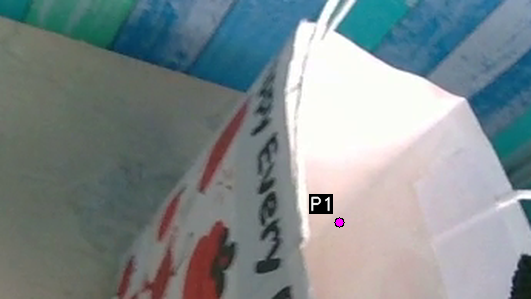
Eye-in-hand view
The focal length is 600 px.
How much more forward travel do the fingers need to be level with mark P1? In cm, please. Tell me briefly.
Around 23.7 cm forward.
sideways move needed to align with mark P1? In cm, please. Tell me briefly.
Around 7.7 cm to the right.
